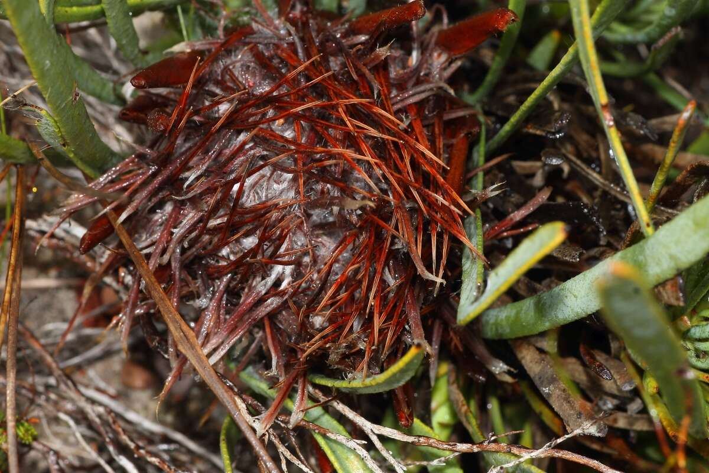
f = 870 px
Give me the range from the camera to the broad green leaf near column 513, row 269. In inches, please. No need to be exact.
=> 4in.
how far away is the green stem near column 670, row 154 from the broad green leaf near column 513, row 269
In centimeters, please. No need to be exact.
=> 4cm.
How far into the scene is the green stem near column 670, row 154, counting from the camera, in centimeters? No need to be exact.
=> 13cm.
